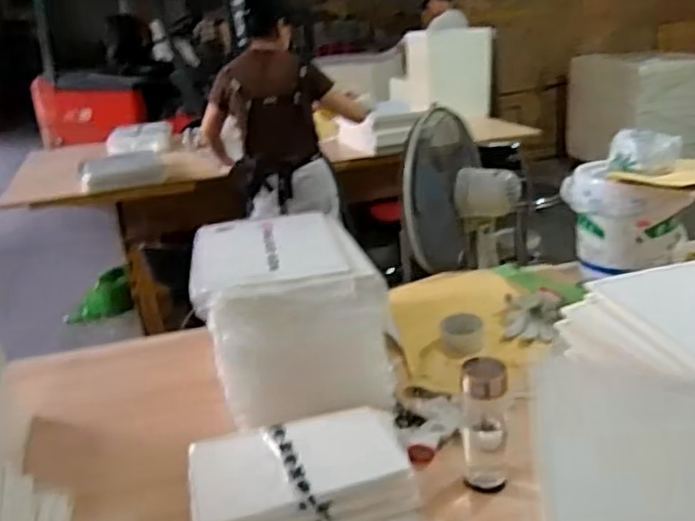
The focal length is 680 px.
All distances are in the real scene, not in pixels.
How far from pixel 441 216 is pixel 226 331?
0.787 meters

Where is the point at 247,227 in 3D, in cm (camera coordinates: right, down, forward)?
(-21.0, -6.9, 143.8)

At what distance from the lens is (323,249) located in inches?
50.01

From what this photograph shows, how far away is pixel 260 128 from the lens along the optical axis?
254.5 centimetres

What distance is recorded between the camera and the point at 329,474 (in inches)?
36.64

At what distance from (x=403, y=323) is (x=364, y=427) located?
426mm

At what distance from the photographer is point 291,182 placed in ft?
8.617

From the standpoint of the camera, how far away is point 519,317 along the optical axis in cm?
136.6

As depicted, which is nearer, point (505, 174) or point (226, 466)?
point (226, 466)

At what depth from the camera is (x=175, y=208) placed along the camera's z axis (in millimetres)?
2802

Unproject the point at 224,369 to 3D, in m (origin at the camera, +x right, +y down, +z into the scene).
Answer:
(-0.200, 0.178, 1.112)

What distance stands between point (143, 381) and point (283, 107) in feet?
4.387

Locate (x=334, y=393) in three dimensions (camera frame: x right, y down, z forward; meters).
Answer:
(-0.022, 0.223, 1.132)

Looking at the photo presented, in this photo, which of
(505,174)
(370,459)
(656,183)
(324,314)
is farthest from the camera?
(505,174)

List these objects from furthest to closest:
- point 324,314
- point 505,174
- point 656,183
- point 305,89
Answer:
point 305,89
point 505,174
point 656,183
point 324,314

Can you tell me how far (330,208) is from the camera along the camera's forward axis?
104.93 inches

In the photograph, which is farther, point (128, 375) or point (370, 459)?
point (128, 375)

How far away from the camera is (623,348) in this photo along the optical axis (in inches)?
24.35

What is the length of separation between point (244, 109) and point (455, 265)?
125.2 centimetres

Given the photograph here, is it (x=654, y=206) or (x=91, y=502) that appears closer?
(x=91, y=502)

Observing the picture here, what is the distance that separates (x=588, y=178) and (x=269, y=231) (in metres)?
0.738

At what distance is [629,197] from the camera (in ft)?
4.718

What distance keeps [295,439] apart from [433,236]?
830 millimetres
